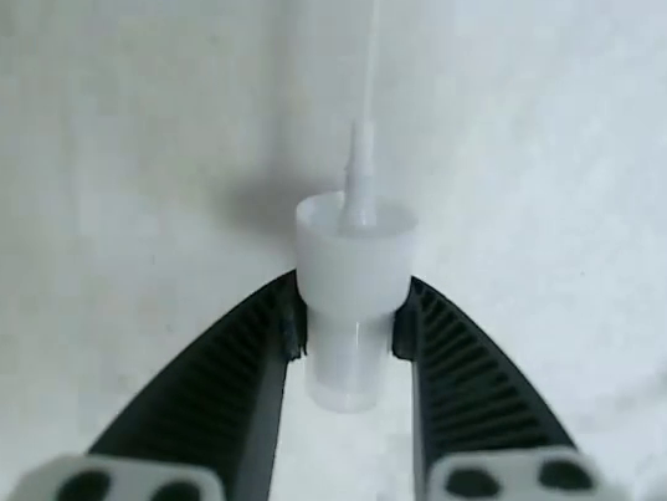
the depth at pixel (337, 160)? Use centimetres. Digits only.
14.1
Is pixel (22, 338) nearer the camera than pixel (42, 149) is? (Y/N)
N
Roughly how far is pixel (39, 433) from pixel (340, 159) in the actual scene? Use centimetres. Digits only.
12.0
